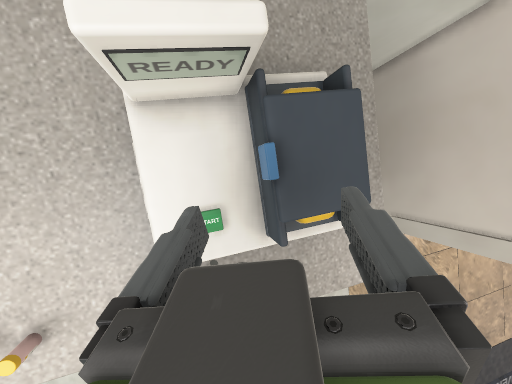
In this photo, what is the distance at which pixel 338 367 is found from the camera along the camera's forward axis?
5.1 centimetres

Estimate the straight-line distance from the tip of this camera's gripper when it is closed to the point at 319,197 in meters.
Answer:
0.139

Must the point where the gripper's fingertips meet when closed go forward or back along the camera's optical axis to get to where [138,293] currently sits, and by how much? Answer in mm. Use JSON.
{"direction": "back", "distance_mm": 63}

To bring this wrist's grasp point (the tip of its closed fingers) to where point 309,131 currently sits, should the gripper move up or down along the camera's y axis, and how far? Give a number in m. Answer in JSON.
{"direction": "up", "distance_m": 0.087}

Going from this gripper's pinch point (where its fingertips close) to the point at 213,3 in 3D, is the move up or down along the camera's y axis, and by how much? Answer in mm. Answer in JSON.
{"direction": "up", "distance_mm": 153}

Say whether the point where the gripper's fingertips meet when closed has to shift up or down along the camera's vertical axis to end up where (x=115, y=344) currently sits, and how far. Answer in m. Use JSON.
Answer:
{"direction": "down", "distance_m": 0.029}

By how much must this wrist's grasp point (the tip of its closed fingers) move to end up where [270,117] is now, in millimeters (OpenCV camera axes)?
(7, -99, 98)

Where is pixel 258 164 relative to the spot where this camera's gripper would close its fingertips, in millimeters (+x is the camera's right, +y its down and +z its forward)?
(-6, -54, 163)

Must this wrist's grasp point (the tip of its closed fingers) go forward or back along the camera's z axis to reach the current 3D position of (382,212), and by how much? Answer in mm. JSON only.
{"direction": "back", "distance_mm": 44}

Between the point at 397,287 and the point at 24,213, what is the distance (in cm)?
43.5

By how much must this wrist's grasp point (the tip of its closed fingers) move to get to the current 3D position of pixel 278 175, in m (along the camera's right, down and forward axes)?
(0.015, -0.033, 0.088)

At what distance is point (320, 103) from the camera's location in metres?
0.269

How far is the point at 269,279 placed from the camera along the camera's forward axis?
49 millimetres

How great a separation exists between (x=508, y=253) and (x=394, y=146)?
1.717 ft

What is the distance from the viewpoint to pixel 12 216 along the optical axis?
308mm

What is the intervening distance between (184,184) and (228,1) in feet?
0.691

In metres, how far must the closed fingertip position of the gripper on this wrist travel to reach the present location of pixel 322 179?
0.143

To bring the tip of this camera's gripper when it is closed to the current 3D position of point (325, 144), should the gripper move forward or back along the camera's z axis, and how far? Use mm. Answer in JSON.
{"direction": "forward", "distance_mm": 117}

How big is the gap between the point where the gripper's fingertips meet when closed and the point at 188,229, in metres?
0.055

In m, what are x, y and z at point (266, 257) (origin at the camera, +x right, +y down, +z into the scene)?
(0.019, 0.117, 0.405)
